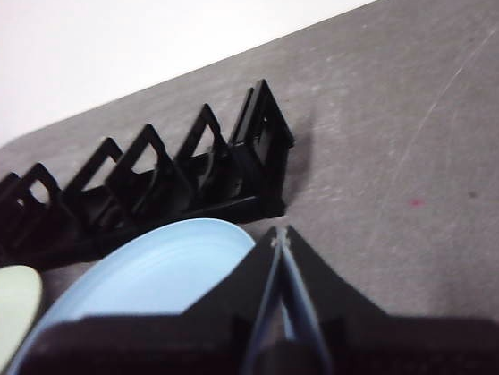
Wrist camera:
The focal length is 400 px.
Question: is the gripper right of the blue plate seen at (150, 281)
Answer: yes

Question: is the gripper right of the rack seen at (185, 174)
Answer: yes

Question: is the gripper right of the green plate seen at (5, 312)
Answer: yes

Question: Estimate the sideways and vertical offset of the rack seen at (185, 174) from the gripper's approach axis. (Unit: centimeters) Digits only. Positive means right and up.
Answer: (-8.1, -6.3)

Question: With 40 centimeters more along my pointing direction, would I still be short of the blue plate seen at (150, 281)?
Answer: no

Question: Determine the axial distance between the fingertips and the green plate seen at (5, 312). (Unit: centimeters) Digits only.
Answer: 19.4

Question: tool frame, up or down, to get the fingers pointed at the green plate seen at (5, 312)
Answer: down

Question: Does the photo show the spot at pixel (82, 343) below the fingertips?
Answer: yes

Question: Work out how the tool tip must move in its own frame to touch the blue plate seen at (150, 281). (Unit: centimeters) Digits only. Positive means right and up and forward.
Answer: (-11.1, -14.9, 16.8)

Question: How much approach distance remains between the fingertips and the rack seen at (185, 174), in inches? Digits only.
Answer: 7.8

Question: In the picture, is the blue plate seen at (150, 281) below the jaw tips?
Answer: yes

